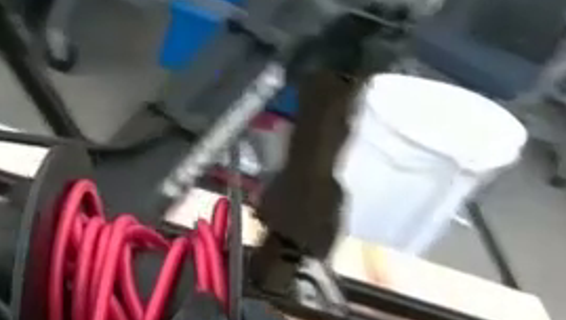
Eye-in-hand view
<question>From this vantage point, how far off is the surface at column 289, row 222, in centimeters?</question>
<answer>67 cm, roughly.</answer>
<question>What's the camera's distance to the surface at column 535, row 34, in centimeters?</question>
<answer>296 cm.</answer>
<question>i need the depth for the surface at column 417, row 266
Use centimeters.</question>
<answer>Its depth is about 91 cm.</answer>
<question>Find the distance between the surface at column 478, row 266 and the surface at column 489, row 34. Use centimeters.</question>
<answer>Close to 100 cm.</answer>
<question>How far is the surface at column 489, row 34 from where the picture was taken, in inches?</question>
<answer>Somewhere near 119 in.</answer>
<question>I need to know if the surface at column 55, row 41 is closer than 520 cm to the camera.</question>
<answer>Yes.</answer>
